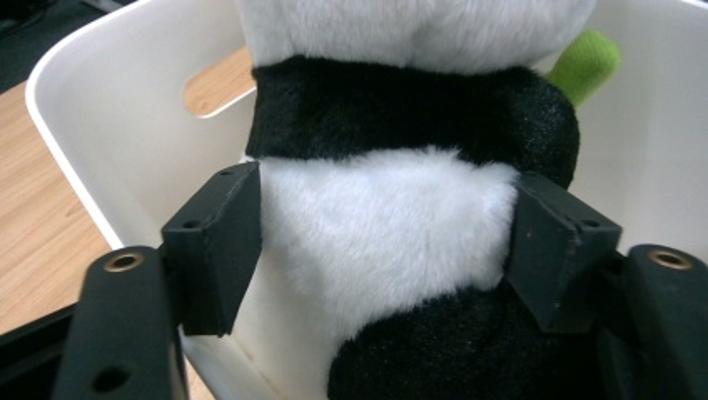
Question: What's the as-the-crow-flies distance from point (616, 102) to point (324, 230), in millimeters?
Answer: 166 millimeters

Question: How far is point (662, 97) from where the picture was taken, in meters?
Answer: 0.159 meters

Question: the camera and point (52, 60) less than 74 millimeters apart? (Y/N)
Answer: N

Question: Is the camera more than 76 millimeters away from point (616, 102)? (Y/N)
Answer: Y

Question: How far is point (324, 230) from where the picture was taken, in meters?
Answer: 0.095 meters

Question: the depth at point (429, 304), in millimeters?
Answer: 95 millimeters

